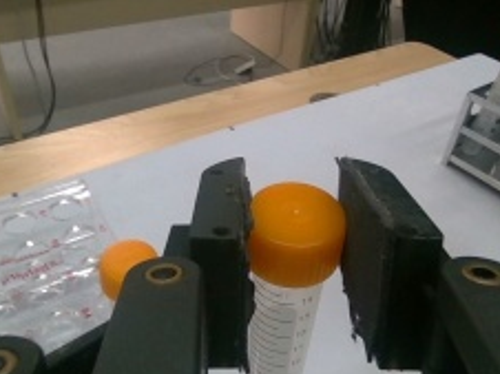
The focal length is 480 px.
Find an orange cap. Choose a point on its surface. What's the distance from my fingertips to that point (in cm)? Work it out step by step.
Where the fingertips would meet: at (285, 201), depth ≈ 11.2 cm
Orange cap: at (127, 253), depth ≈ 16.9 cm
Ahead = object depth - fingertip depth = 16.9 - 11.2 = 5.7 cm
Right of the fingertips ≈ -5.1 cm
Down from the fingertips ≈ 1.9 cm
Total distance = √(ahead² + right² + down²) = √(5.7² + (-5.1)² + 1.9²) = 7.9 cm
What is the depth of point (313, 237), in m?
0.09
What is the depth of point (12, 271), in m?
0.23
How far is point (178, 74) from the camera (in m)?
2.03
